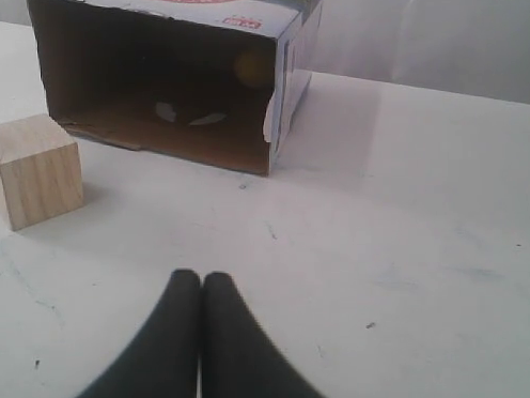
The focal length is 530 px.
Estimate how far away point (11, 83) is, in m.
0.638
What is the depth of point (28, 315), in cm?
33.8
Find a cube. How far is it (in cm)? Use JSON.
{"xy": [28, 156], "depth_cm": 38.2}
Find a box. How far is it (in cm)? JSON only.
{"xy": [177, 60], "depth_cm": 68.8}
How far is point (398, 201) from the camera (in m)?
0.460
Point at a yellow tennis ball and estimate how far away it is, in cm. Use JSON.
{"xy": [251, 75], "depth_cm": 65.7}
